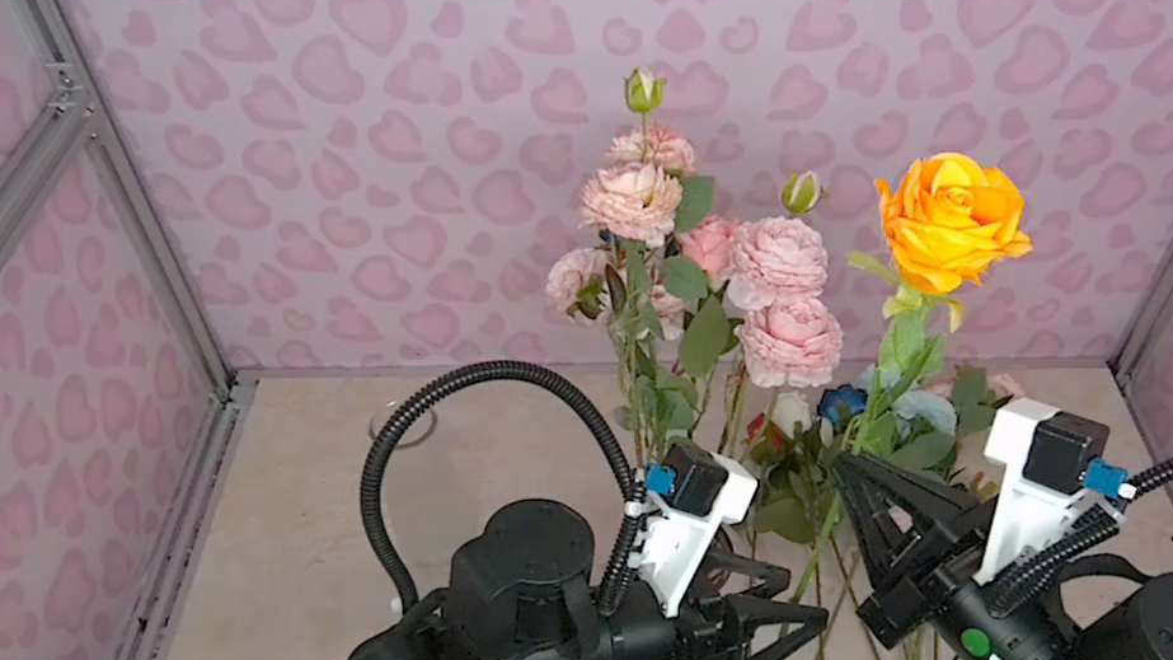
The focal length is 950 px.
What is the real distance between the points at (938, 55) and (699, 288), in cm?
44.3
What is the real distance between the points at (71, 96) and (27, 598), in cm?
48.7
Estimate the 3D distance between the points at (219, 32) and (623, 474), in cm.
71.0
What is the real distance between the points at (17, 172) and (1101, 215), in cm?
112.2
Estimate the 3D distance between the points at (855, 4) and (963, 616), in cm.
67.2
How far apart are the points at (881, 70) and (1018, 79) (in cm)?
14.3
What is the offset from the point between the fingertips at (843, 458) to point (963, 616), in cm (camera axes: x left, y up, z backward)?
-4.9, -8.2, 6.2
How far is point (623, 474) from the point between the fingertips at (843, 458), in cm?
13.5
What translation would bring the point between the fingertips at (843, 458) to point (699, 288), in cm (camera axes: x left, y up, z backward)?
7.1, 12.9, -17.0
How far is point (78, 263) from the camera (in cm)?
98.4
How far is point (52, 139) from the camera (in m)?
0.887
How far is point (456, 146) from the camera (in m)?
1.034
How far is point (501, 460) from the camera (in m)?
1.145
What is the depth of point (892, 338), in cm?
50.2
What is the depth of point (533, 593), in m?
0.465
